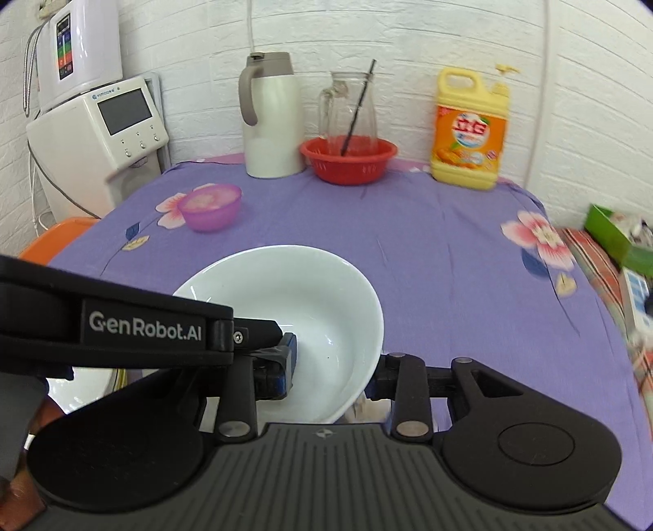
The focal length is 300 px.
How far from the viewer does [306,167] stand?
0.626 m

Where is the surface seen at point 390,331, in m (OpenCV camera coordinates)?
(0.059, 0.059, 0.276)

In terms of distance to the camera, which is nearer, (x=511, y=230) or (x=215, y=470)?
(x=215, y=470)

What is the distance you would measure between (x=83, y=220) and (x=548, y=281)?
1.042 meters

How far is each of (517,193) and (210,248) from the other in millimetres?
588

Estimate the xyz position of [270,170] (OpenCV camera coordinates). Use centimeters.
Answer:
(-11.2, -19.3, 57.5)

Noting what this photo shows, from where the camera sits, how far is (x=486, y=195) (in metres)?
0.525

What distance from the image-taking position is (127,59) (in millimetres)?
582

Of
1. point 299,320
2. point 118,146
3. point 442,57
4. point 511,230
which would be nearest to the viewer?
point 299,320

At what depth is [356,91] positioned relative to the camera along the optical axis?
0.466m

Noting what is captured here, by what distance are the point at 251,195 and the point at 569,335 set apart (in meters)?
0.522

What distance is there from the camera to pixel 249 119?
48.4cm

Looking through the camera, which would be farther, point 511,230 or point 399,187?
point 399,187

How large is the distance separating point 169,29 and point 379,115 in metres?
0.604

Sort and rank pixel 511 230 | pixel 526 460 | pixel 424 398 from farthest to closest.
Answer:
pixel 511 230 → pixel 424 398 → pixel 526 460

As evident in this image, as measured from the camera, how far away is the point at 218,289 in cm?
14.1

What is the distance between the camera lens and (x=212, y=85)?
0.623m

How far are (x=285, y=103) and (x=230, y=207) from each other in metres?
0.252

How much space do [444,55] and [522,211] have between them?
14.09 inches

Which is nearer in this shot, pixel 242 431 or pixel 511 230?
pixel 242 431

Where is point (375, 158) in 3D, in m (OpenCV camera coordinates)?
(0.083, -0.187, 0.493)

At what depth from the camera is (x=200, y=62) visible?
1.925 ft

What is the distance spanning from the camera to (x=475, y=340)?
0.259 m
